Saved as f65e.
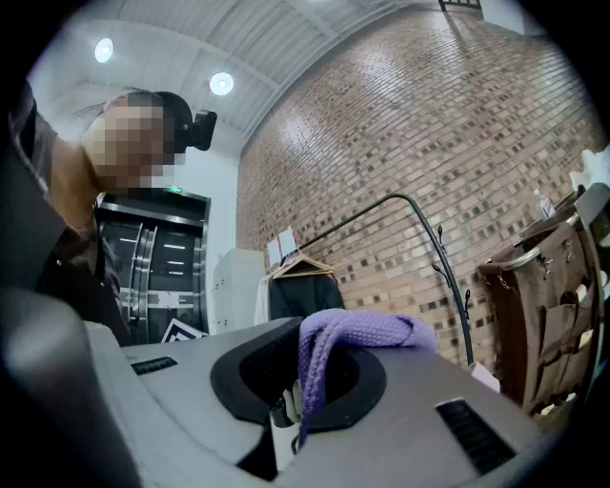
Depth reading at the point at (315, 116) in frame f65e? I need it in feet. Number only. 5.1
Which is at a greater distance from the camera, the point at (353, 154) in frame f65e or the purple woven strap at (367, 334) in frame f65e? point at (353, 154) in frame f65e
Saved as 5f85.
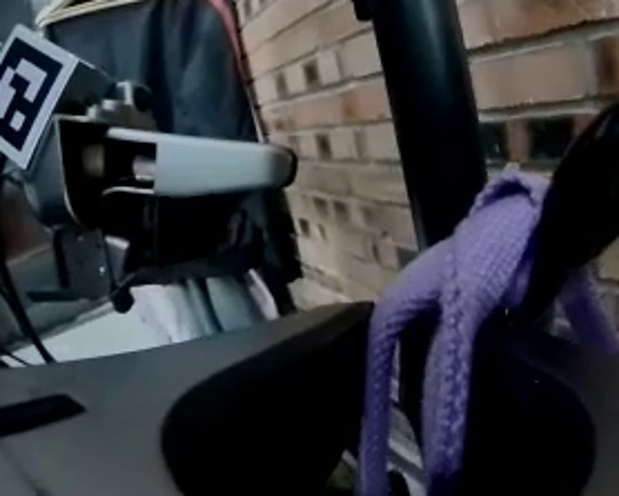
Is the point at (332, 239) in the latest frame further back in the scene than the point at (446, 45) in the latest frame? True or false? True.
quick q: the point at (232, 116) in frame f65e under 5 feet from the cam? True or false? False.
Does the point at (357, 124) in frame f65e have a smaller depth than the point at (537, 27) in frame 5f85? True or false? False.
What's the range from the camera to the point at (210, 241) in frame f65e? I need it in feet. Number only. 7.2
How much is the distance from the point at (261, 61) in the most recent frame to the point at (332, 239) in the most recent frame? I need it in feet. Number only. 1.3
